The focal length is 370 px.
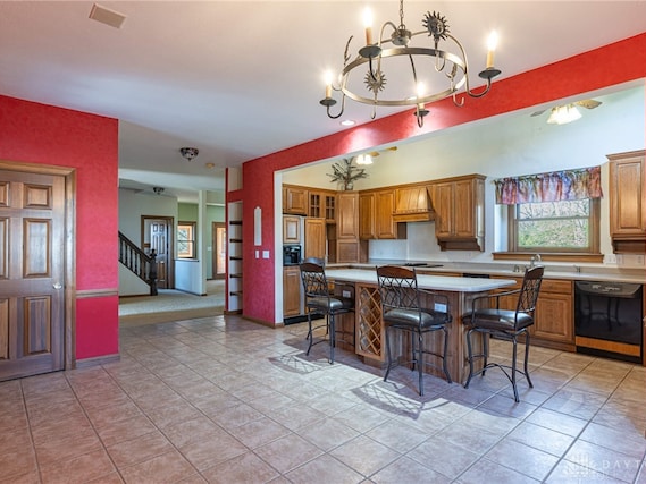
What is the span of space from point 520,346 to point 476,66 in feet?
11.1

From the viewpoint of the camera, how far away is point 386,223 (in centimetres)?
663

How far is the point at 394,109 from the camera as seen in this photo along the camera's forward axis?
380cm

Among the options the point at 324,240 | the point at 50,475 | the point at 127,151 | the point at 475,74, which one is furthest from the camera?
the point at 324,240

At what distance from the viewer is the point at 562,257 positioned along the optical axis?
15.9ft

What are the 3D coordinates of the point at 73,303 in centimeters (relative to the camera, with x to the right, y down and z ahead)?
(-254, 62, 382)

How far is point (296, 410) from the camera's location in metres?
2.86

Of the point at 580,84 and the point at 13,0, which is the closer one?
the point at 13,0

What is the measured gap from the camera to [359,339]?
3948mm

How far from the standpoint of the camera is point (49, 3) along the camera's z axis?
7.13 ft

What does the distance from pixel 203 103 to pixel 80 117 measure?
136cm

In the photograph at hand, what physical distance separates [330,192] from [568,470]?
558 centimetres

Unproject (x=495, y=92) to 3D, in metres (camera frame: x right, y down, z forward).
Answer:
(1.46, -1.27, 3.16)

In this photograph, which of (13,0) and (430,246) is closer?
(13,0)

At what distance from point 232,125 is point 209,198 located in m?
7.19

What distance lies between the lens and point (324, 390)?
3.25 m

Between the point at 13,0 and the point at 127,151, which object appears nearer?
the point at 13,0

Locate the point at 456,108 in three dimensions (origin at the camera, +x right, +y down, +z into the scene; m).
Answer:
(1.21, -1.21, 3.36)

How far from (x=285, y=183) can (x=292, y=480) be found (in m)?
5.00

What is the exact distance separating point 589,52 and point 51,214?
4.83 m

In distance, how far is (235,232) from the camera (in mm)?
6860

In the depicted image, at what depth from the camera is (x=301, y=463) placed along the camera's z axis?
2.18 m

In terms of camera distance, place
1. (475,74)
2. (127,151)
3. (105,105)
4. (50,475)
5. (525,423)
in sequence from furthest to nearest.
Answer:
(127,151), (105,105), (475,74), (525,423), (50,475)
